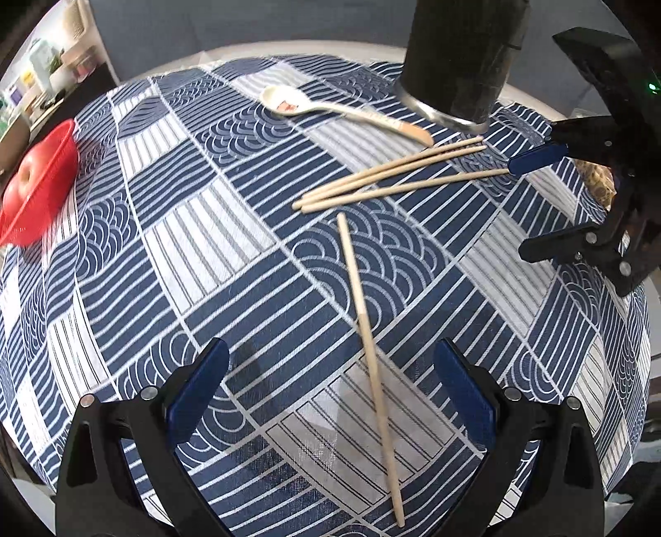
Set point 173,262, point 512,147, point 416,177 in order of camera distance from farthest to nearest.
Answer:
point 512,147
point 416,177
point 173,262

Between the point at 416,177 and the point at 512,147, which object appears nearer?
the point at 416,177

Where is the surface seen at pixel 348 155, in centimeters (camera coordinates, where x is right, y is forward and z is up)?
(1.4, 17.3, 8.3)

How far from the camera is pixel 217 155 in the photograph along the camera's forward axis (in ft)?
0.561

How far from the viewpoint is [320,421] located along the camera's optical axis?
0.359 ft

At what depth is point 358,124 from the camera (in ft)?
0.616

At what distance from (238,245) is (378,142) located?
0.430 ft

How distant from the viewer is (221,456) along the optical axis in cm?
9.8

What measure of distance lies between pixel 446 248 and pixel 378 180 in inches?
2.53

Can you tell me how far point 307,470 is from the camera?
99 millimetres

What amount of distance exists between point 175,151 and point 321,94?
0.481 ft

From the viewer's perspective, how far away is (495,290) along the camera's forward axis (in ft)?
0.452

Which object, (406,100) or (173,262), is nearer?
(173,262)

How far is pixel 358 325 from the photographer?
5.06 inches

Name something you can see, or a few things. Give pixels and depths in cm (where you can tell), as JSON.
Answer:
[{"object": "dark cylindrical holder", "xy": [459, 58]}, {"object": "cream spoon", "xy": [343, 110], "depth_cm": 18.1}, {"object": "lone pale wooden chopstick", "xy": [361, 307], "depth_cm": 12.9}, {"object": "blue-and-white patterned cloth", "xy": [248, 248], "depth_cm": 14.2}]

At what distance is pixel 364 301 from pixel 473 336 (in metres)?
0.068

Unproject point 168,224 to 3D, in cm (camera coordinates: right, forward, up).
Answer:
(-11.0, 14.7, 3.1)

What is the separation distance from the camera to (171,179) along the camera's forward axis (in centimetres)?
16.2
